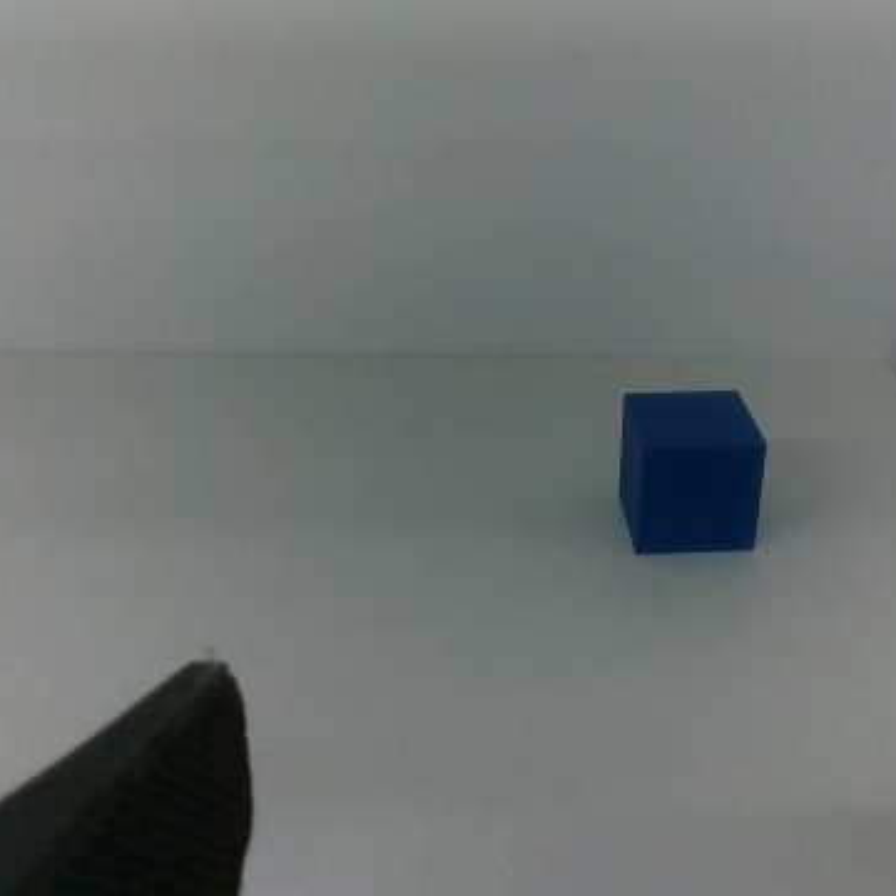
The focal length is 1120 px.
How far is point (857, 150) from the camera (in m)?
0.60
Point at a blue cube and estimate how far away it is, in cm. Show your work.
Location: (688, 469)
Endpoints: (693, 392), (693, 551)
Size in the image = 551 - 392 = 159 px
Actual size ~ 6.9 cm
Distance = focal length * actual size / size in the image = 1120 * 6.9 / 159 = 48.6 cm
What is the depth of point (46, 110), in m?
0.59
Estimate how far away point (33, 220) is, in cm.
61.6
